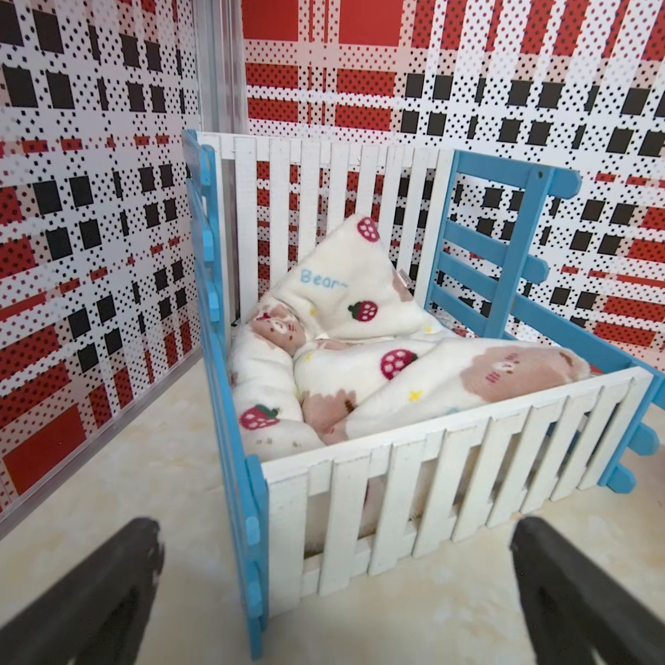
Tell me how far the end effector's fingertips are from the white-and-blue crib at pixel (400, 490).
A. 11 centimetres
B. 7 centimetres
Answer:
A
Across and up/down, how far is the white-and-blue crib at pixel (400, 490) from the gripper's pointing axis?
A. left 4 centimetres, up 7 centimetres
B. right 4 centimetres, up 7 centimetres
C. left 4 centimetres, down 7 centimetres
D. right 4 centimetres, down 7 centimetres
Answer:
D
